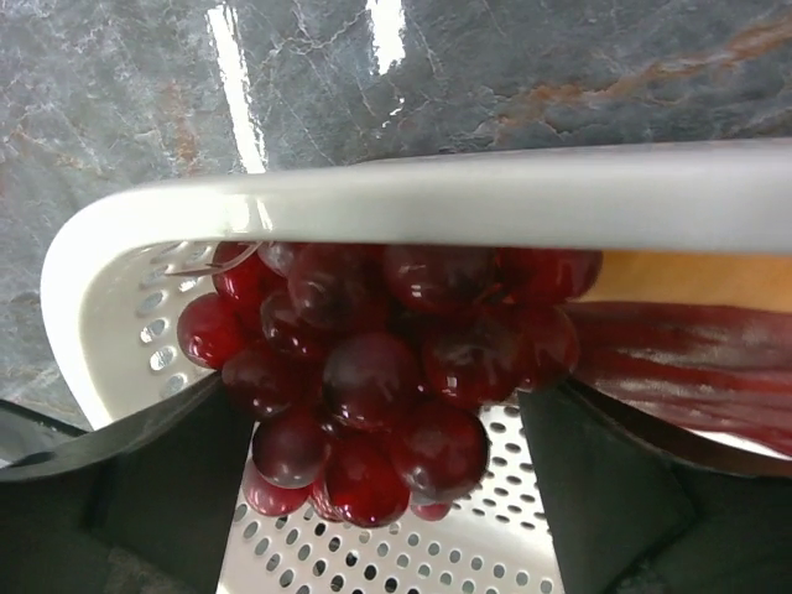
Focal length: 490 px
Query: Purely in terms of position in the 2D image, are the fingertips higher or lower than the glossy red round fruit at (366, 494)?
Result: higher
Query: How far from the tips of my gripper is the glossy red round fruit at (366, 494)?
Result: about 4.7 centimetres
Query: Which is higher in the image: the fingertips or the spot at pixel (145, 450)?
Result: the fingertips
